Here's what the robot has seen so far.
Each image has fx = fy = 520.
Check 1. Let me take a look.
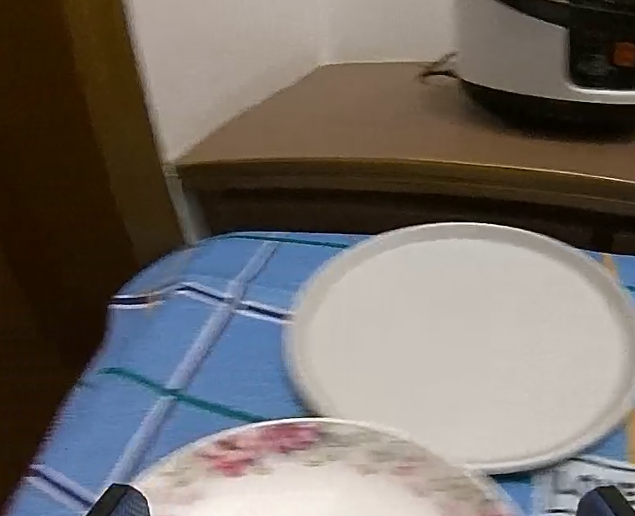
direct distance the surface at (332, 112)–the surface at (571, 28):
255 millimetres
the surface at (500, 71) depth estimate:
398 millimetres
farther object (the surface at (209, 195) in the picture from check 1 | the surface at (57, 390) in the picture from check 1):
the surface at (57, 390) in the picture from check 1
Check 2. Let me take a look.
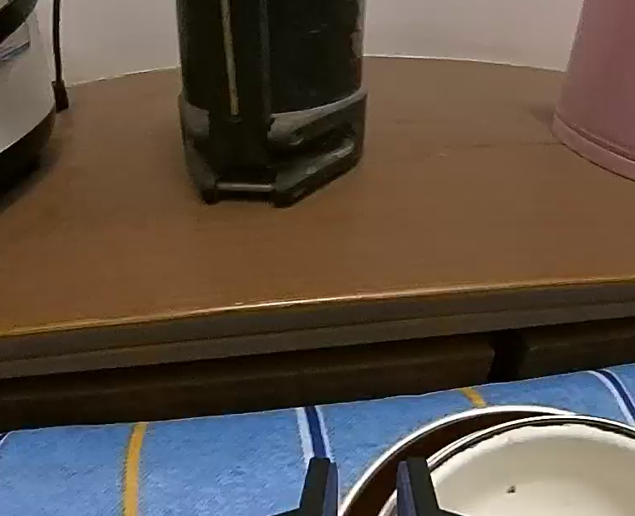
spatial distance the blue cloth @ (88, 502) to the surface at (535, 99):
489 millimetres
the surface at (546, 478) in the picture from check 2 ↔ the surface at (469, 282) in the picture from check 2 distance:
102 millimetres
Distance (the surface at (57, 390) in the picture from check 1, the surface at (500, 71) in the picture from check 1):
601 millimetres
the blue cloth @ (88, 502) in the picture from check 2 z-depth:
182 millimetres
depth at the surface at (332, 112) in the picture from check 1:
520 millimetres
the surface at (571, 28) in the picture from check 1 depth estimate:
339 millimetres
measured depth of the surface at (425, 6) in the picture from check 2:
523 millimetres
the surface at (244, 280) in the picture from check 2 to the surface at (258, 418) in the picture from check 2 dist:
63 millimetres
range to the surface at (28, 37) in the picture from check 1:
334 millimetres
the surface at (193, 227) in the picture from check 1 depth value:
491 millimetres
